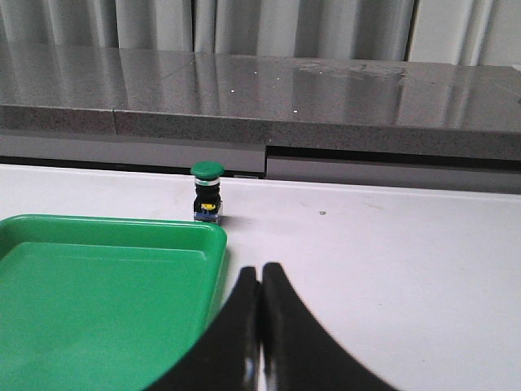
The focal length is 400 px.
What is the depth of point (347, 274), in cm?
42.0
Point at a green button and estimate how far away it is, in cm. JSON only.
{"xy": [205, 170], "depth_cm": 46.0}
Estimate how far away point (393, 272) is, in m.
0.426
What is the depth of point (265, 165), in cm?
62.3
